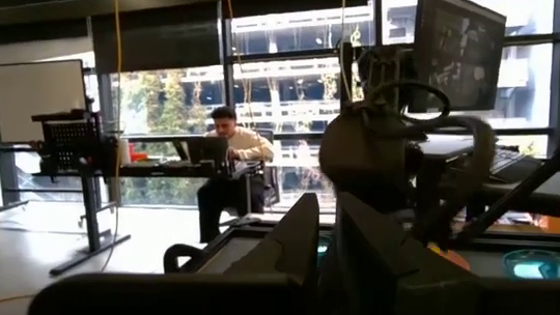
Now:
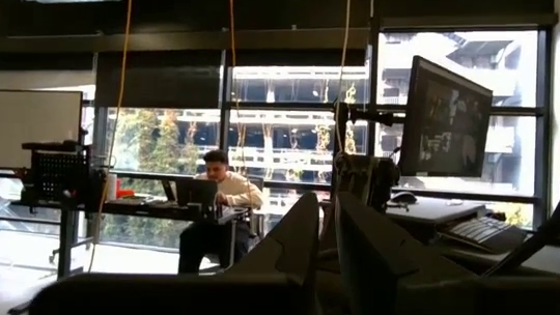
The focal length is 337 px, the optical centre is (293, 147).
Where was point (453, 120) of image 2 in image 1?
[464, 51]
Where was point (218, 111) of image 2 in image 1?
[221, 68]
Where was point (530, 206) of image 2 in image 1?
[544, 137]
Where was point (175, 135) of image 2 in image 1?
[181, 96]
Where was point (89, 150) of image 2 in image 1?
[98, 117]
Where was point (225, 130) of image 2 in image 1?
[230, 86]
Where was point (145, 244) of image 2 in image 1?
[166, 203]
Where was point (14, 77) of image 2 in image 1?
[11, 50]
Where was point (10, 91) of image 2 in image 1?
[11, 65]
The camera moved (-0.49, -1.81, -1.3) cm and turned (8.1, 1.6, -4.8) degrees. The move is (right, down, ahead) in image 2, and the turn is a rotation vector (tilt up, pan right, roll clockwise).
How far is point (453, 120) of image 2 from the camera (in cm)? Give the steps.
Match in image 1: (464, 51)
Lens distortion: small
Corrected for the turn = (464, 51) rotated by (-8.1, -1.6, 4.8) degrees = (453, 115)
Parallax in y = 115 − 120 = -5 px, too small to triangulate
Depth ≈ 116.7 cm
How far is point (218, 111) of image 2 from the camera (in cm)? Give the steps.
Match in image 1: (221, 68)
Lens distortion: small
Corrected for the turn = (221, 68) rotated by (-8.1, -1.6, 4.8) degrees = (218, 111)
Parallax in x = 218 − 218 = 0 px, too small to triangulate
Depth ≈ 340.5 cm
